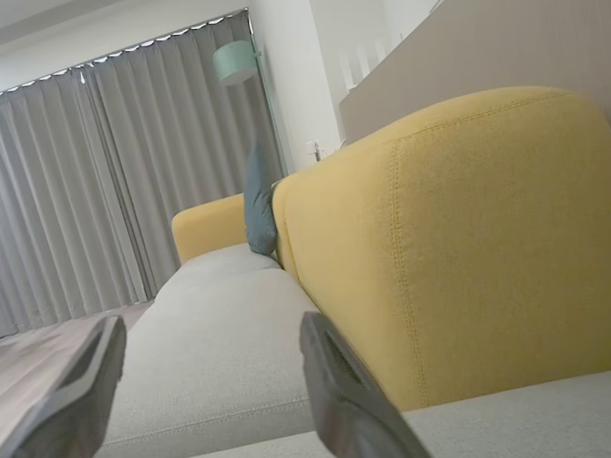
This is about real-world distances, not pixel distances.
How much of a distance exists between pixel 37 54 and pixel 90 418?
4.337 meters

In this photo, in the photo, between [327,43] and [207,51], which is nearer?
[327,43]

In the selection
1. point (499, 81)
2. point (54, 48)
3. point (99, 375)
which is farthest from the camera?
point (54, 48)

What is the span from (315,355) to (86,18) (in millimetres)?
4230

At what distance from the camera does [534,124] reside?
573mm

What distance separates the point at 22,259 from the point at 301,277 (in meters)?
3.232

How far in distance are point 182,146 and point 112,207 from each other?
809 mm

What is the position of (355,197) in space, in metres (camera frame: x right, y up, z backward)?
(0.067, 0.042, -0.652)

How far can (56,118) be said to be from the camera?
3519 mm

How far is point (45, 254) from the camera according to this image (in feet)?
11.543

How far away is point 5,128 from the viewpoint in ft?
11.332

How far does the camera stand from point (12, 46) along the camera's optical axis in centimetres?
341.1

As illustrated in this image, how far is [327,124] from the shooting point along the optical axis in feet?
6.757

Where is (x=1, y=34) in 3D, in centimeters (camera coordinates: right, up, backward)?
(-238.0, 157.4, -320.8)

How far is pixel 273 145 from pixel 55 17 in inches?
78.53

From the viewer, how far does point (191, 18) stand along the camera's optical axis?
366.8 centimetres

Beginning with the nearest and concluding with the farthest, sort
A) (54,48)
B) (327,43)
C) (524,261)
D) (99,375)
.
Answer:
(99,375)
(524,261)
(327,43)
(54,48)

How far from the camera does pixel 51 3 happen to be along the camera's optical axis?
10.171 feet

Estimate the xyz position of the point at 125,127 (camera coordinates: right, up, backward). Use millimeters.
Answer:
(-1526, 879, -3621)

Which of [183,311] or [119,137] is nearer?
[183,311]

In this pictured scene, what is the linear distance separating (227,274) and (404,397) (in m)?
1.182

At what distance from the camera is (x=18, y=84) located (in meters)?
3.456

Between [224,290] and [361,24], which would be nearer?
[224,290]
